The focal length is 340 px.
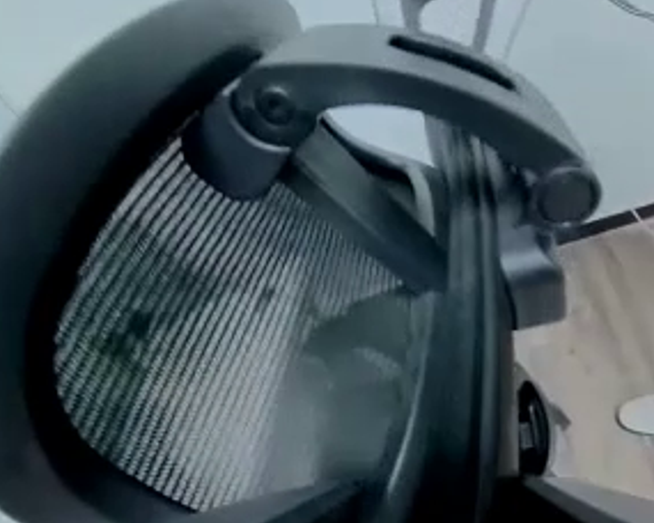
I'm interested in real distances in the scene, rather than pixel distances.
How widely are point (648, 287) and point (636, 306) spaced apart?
9.5 centimetres

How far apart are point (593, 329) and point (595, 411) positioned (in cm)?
31.2

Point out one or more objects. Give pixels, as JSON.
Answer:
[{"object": "backrest", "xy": [205, 317]}]

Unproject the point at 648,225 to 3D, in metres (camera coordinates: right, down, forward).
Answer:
(1.266, -0.209, 1.022)

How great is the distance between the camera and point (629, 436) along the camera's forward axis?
0.65 m

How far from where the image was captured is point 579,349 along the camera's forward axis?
92.7cm

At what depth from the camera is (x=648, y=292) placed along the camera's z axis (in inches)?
34.26

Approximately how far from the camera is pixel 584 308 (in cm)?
100.9

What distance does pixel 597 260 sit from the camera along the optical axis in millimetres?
1089

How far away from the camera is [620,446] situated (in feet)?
2.13

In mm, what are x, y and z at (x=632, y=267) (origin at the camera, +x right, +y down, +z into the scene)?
(1118, -25, 969)

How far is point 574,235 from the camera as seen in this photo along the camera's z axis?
1208mm

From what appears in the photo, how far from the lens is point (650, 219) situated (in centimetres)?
103.0
